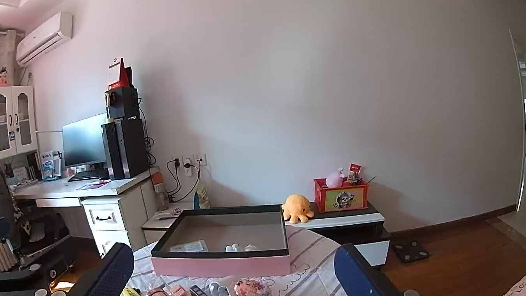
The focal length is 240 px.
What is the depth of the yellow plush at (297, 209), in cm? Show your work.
Physical size ≈ 15.8 cm
Edges: (294, 194), (300, 221)
Apparent size = sqrt((300 - 294)^2 + (221 - 194)^2) = 28 px
Distance = focal length * physical size / apparent size = 240 * 15.8 / 28 = 135.4 cm
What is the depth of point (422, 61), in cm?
123.8
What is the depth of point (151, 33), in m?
1.495
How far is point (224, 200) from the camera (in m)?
1.695
